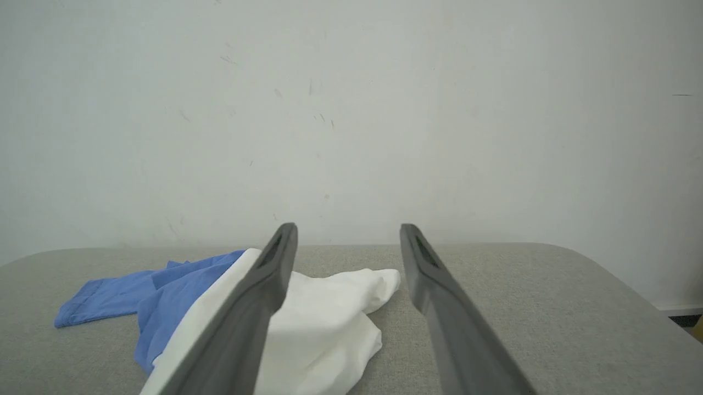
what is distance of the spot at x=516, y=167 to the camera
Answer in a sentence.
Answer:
The camera sees the spot at x=516, y=167 at a depth of 20.9 in.
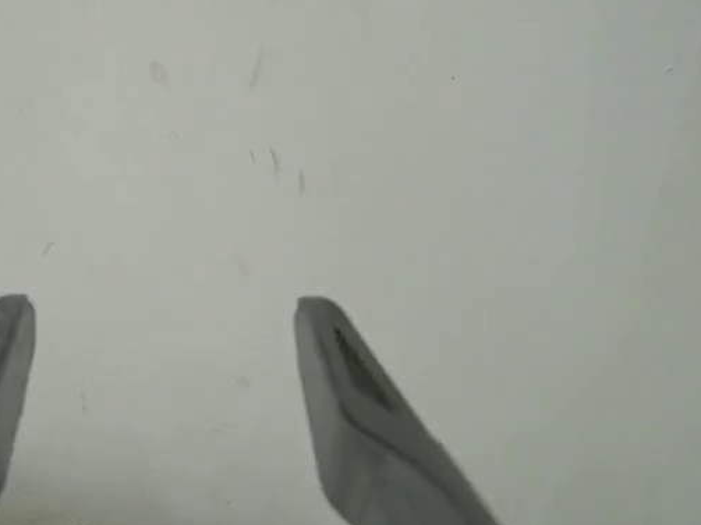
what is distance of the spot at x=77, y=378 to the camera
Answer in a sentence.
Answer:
The camera sees the spot at x=77, y=378 at a depth of 19.8 in.
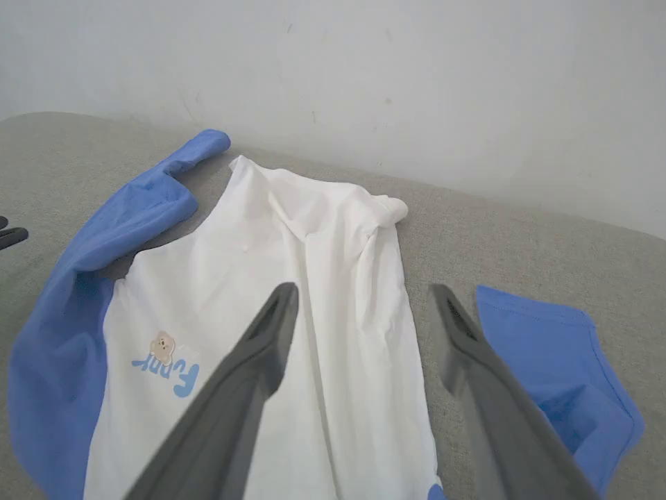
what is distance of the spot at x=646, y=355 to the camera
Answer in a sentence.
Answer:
The camera sees the spot at x=646, y=355 at a depth of 10.6 in.
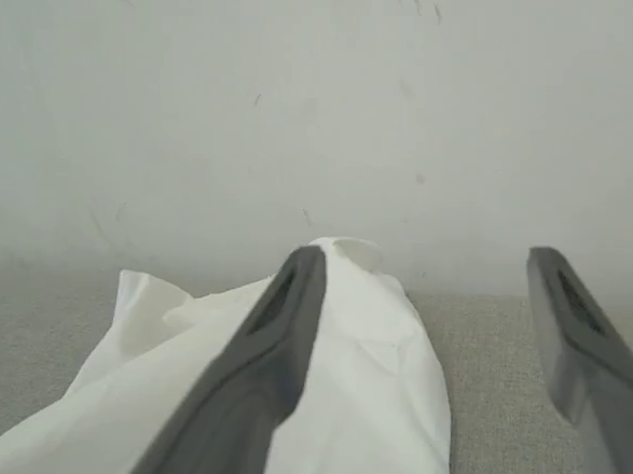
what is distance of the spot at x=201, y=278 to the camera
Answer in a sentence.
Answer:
The camera sees the spot at x=201, y=278 at a depth of 26.6 in.
